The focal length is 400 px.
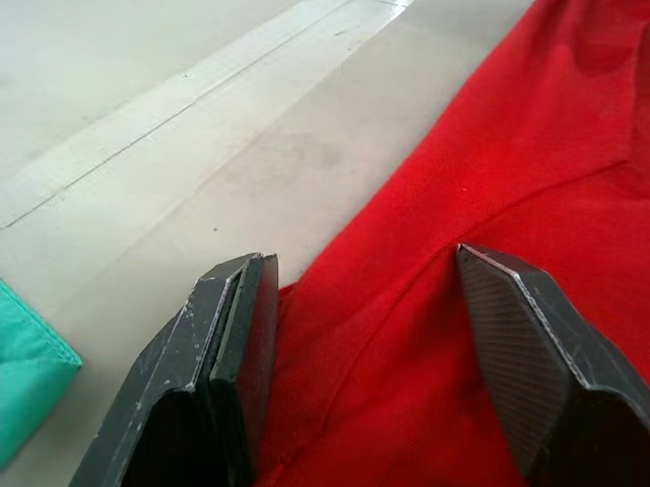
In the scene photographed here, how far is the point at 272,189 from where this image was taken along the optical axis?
0.13 metres

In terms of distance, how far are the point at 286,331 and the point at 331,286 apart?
1.5 cm

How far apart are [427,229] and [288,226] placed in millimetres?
40

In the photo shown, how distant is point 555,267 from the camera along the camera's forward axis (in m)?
0.10

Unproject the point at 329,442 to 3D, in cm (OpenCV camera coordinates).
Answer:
(0.1, 3.8, 7.5)

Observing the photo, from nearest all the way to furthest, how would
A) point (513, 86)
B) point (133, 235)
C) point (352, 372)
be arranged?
point (352, 372)
point (133, 235)
point (513, 86)

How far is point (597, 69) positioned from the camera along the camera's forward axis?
0.15m

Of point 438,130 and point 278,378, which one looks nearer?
point 278,378

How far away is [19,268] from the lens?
10.2cm

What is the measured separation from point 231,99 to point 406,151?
7.1 cm

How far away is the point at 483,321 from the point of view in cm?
8.2

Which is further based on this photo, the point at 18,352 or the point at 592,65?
the point at 592,65

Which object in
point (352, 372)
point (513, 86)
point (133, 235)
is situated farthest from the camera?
point (513, 86)

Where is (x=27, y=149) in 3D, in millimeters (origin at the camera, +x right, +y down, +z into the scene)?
(-99, -31, 131)

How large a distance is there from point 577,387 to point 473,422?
3.0cm

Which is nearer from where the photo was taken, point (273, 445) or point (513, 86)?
point (273, 445)

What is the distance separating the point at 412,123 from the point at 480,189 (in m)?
0.05

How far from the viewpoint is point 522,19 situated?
0.596 feet

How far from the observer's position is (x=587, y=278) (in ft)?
0.32

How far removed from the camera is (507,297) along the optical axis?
72 millimetres

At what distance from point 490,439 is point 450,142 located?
0.08 meters

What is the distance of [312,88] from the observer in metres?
0.16

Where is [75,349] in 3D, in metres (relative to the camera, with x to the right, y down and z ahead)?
(-0.055, 0.024, 0.087)
